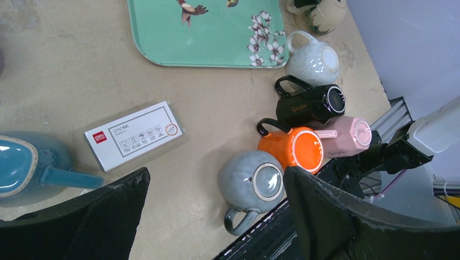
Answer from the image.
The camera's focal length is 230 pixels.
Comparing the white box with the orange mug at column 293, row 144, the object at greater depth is the orange mug.
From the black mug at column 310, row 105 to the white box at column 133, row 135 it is 11 inches.
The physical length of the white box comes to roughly 4 inches.
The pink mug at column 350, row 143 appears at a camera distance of 16 inches.
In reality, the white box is 2 inches wide.
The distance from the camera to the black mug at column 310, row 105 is 16 inches.
